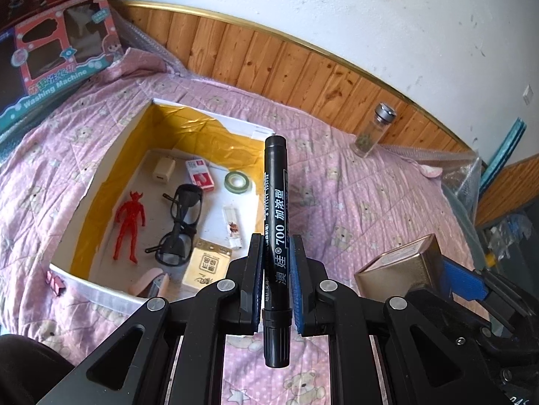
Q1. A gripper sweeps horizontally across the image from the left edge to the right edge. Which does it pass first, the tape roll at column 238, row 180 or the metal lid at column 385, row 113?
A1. the tape roll

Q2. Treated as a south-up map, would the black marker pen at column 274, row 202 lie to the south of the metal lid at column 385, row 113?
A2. no

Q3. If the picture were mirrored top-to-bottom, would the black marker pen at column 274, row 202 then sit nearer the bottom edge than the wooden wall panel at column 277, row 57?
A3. no

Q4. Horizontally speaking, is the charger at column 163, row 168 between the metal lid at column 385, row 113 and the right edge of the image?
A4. no

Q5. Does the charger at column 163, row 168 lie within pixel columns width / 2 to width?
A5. no

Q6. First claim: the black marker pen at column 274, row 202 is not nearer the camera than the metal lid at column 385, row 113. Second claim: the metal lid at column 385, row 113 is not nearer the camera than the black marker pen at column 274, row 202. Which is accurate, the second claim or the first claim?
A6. the second claim

